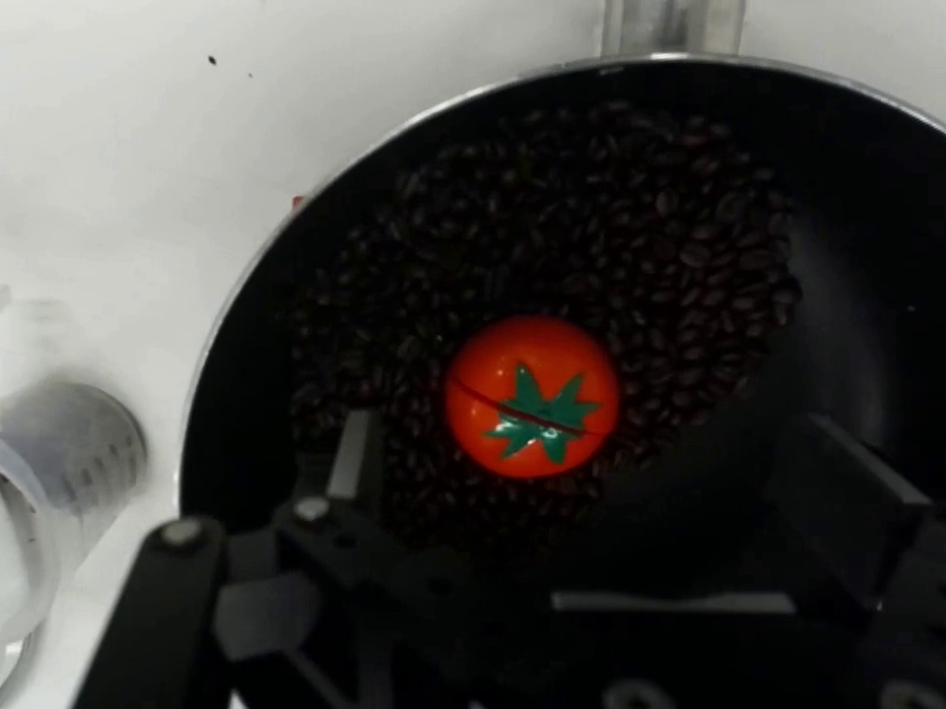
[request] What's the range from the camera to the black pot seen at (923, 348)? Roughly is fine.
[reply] 0.23 metres
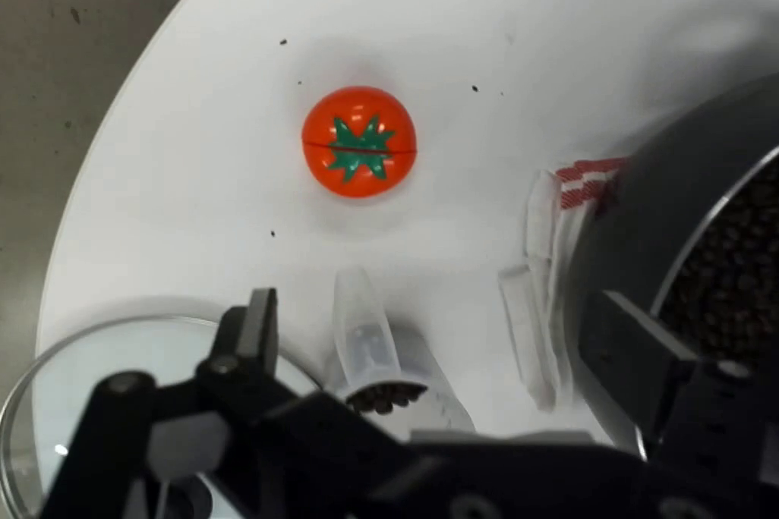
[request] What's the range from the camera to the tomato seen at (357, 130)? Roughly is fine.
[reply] 0.28 metres
